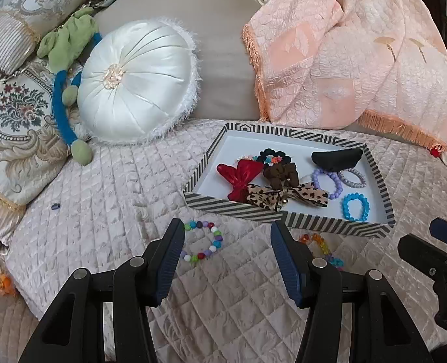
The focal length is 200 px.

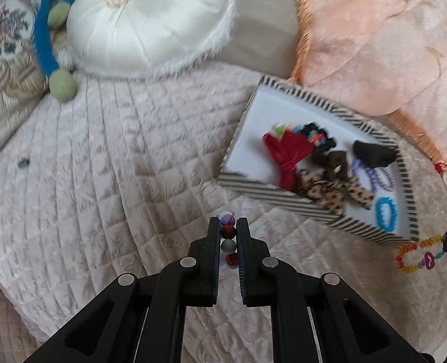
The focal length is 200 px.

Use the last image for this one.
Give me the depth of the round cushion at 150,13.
Roughly 9.4 in
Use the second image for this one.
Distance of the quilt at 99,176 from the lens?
Roughly 8.5 in
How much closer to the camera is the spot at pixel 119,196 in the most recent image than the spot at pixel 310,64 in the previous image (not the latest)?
7.8 in
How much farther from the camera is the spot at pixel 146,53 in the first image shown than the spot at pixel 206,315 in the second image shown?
9.4 in
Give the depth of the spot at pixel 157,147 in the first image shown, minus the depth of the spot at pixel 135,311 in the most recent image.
15.7 in
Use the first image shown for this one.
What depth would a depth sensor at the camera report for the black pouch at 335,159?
Roughly 12.9 in
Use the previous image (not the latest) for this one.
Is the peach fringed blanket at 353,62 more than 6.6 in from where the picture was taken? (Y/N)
Y
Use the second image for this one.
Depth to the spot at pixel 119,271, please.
Roughly 6.5 in
